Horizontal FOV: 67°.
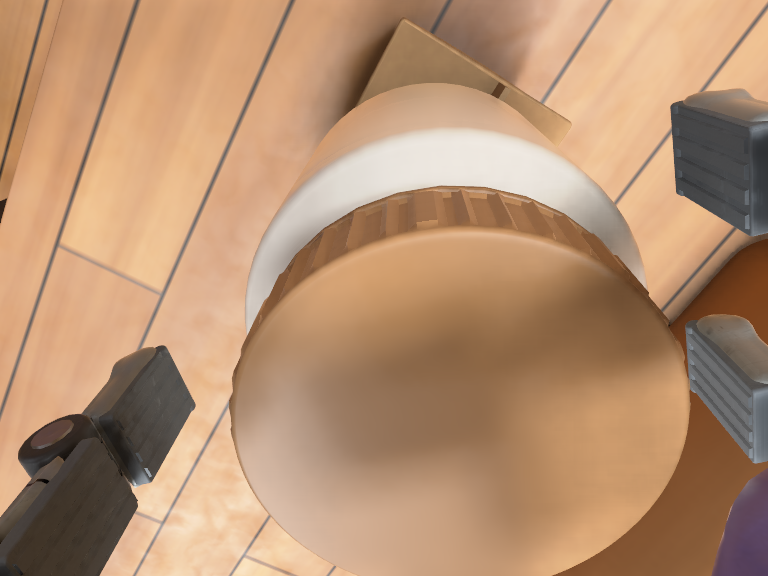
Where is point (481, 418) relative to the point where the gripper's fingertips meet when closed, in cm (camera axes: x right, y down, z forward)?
(0.8, 1.3, -5.2)

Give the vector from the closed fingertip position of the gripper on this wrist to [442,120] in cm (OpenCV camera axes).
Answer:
(0.4, -4.2, -2.8)

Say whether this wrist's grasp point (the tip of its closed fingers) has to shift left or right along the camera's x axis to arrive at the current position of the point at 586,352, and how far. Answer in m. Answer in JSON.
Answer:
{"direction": "right", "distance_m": 0.023}

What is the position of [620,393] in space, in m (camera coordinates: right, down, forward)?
(0.037, 0.017, 0.092)

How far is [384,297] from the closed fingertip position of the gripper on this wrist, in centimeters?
6.2

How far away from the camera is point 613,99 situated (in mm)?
357

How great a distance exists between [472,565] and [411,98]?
0.111m

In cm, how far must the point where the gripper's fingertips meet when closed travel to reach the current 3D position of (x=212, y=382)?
35.0

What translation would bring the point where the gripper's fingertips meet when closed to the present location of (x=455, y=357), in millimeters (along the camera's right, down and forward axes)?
(3, 3, -57)

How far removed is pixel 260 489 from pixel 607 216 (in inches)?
3.26

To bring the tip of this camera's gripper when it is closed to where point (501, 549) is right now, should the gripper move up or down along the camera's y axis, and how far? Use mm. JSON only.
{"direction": "down", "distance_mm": 40}

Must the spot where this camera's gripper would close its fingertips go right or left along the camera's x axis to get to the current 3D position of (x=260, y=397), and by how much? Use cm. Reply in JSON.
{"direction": "left", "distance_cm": 2.8}

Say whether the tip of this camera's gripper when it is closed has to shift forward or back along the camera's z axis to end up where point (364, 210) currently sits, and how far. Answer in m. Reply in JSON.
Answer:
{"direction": "back", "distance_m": 0.046}

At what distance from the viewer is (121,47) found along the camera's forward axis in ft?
1.161

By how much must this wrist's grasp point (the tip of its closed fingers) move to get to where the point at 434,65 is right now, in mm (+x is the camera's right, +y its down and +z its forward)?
(11, -90, 66)

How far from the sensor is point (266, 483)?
0.337 ft

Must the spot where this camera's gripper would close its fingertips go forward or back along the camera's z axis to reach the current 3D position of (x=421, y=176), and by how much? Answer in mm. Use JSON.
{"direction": "back", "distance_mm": 40}

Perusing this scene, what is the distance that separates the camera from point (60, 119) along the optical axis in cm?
37.4

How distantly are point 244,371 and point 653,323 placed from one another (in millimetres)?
63

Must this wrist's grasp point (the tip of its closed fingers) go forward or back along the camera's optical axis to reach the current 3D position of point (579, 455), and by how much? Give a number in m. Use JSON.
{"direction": "back", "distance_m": 0.049}
